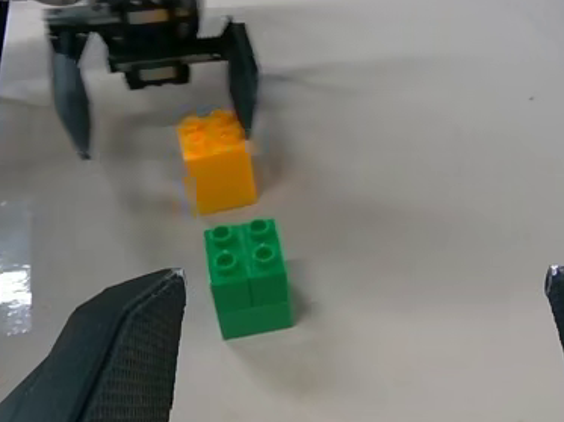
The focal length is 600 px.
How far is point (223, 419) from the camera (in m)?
0.229
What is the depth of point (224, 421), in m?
0.229
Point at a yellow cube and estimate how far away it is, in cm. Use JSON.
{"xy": [215, 145], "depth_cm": 28.6}
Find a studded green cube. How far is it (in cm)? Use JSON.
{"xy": [245, 256], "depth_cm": 23.2}
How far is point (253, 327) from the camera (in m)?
0.249
